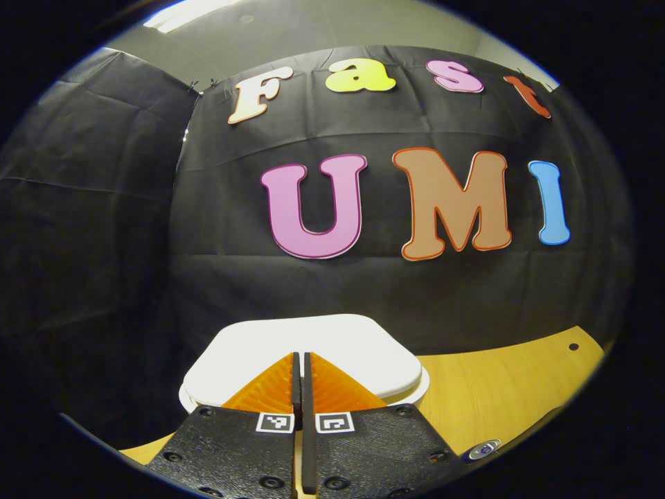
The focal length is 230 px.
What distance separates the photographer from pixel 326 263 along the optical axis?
57.8 cm

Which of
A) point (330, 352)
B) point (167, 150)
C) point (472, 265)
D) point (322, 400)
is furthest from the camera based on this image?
point (167, 150)

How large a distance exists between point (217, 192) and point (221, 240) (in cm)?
19.0

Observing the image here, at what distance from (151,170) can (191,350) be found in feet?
2.697

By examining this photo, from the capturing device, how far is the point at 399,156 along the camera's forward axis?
1.508 feet

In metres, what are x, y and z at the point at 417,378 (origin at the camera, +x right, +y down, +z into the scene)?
(0.069, 0.110, 0.132)

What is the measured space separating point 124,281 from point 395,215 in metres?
0.803

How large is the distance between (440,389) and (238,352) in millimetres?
474

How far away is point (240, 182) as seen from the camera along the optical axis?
0.619m

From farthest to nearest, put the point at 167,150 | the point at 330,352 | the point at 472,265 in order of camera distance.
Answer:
the point at 167,150 → the point at 472,265 → the point at 330,352

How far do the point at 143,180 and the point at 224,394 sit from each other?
765 millimetres

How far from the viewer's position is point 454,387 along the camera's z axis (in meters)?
0.358

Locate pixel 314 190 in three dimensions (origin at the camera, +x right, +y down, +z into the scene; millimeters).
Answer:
(-46, -180, 566)

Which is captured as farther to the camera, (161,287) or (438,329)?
(161,287)

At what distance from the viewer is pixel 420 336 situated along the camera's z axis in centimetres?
54.2

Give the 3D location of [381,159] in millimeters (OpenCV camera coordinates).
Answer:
(129, -256, 501)

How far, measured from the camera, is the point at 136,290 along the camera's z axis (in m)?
0.478

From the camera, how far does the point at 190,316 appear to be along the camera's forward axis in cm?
67.2

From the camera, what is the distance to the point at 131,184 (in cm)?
43.6

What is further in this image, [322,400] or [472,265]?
[472,265]

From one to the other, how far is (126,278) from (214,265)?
31.3 centimetres

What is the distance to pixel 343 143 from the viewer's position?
52.5 centimetres
